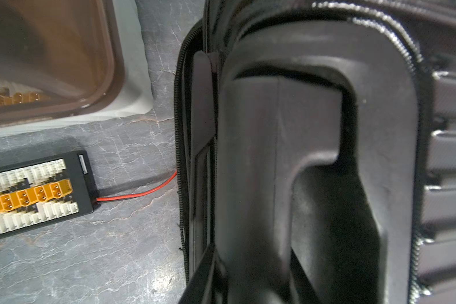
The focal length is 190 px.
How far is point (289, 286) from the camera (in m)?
0.069
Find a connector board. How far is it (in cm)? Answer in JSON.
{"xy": [39, 192], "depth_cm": 19.5}
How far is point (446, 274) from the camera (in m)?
0.086
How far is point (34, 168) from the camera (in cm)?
20.0
